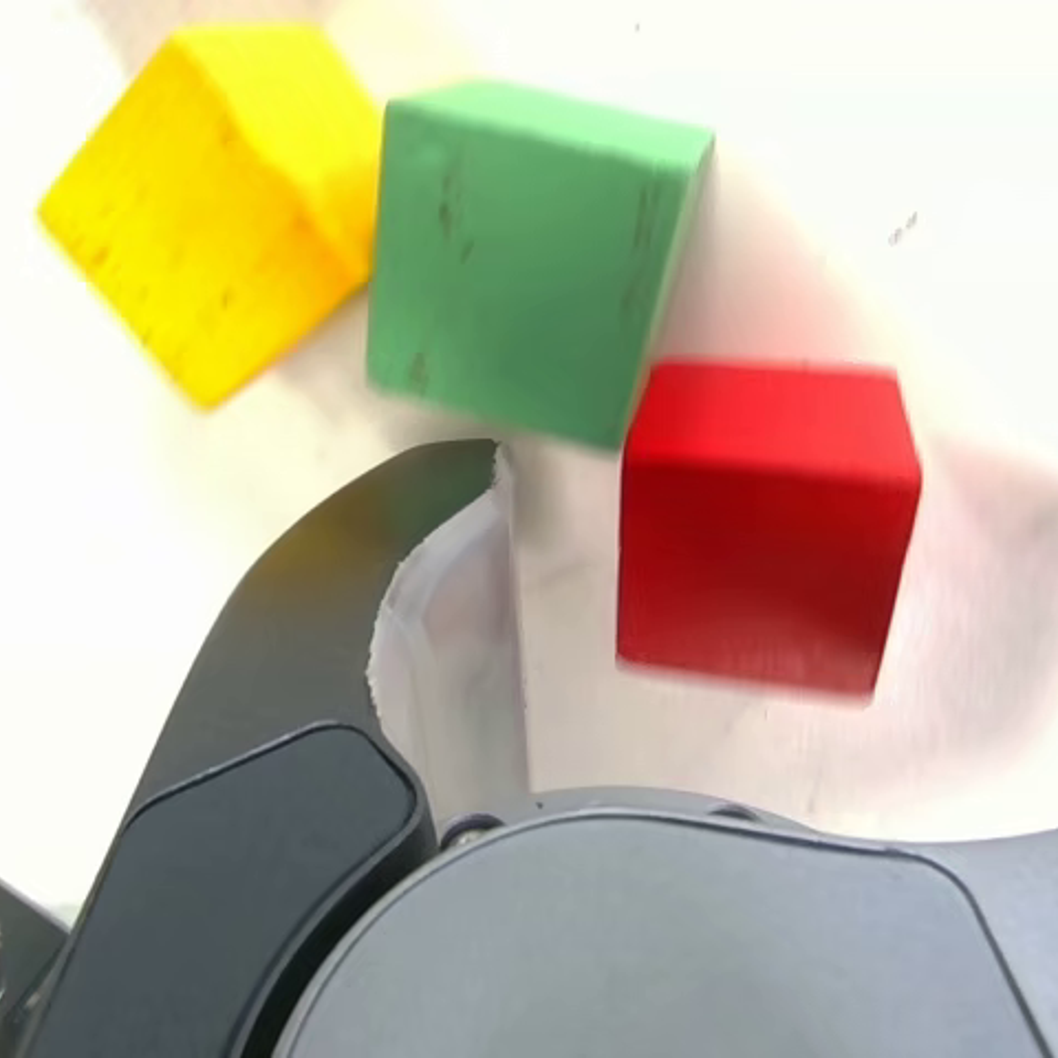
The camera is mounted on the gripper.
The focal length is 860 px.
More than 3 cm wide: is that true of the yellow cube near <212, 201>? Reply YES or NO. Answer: YES
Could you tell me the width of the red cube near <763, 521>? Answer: 4.0 cm
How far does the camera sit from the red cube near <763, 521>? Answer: 12.1 cm
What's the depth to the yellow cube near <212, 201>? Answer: 12.0 cm
